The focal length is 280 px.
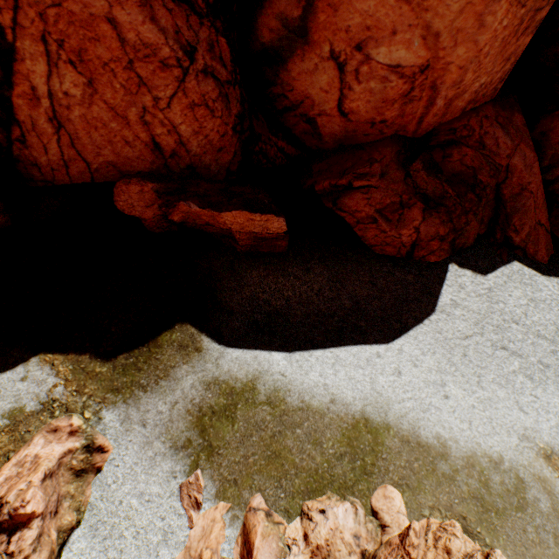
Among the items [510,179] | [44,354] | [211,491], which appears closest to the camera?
[211,491]

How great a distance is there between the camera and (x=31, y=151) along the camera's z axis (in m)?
10.5

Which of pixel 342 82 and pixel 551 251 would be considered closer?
pixel 342 82

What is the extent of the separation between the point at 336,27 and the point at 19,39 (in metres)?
11.2

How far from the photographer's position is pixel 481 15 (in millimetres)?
10719

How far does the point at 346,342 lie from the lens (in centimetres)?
948

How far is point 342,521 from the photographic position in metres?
6.17

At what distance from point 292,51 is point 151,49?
6061mm

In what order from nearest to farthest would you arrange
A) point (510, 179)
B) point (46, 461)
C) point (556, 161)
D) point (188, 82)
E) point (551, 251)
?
point (46, 461)
point (188, 82)
point (510, 179)
point (551, 251)
point (556, 161)

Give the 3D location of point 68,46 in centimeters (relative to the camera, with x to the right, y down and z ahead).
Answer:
(-693, -764, 918)

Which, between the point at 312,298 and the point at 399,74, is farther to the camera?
the point at 399,74

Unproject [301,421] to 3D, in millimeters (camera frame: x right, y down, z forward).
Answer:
(615, 3920, 7719)

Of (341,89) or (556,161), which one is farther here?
(556,161)

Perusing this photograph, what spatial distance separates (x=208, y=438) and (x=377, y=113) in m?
14.8

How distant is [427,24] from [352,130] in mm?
4487

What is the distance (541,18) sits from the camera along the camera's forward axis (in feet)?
38.3

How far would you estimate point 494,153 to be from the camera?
12.8 m

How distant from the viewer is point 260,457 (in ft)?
23.7

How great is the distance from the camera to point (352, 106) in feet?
42.5

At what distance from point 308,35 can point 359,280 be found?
10599 mm

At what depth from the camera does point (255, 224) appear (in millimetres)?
8930

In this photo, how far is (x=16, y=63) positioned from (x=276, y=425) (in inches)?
551

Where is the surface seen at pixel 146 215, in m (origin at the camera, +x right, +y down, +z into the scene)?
(-4.52, -2.18, 9.48)
